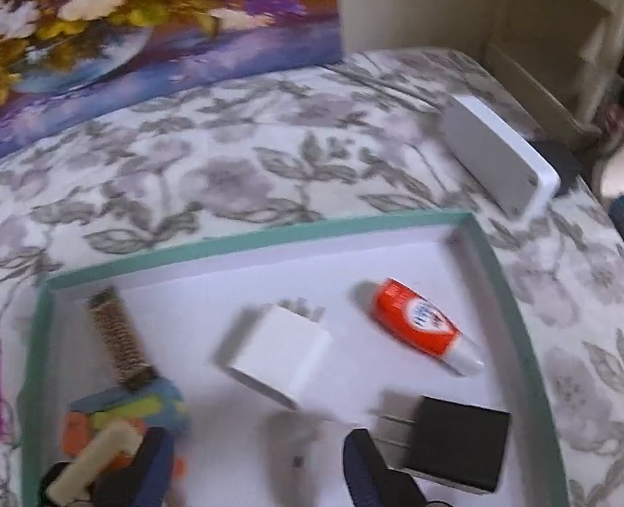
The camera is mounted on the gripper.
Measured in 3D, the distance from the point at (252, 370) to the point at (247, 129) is 23.2cm.
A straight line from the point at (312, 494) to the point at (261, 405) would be 5.6cm long.
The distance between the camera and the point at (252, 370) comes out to 18.2cm.
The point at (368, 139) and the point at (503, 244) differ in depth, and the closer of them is the point at (503, 244).
